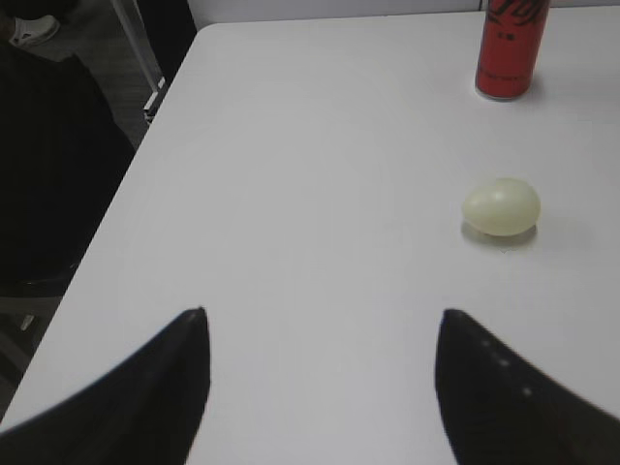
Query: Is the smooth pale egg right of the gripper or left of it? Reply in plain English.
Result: The answer is right.
